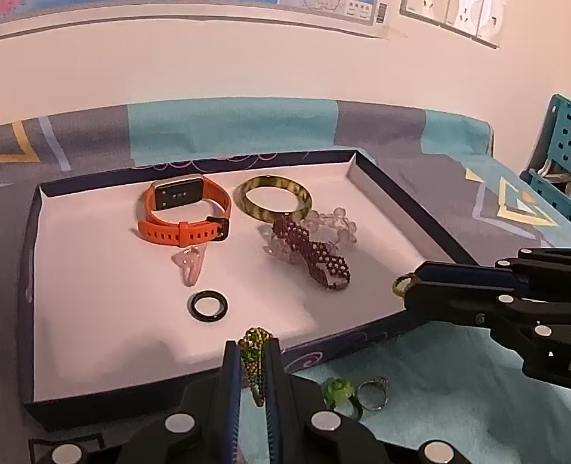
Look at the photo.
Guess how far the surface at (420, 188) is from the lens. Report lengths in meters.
0.393m
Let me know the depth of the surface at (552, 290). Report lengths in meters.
0.153m
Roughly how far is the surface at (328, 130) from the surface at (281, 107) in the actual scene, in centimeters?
7.4cm
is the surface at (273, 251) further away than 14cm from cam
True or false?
True
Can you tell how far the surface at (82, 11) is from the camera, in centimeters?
26.3cm
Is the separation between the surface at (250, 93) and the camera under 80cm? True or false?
True
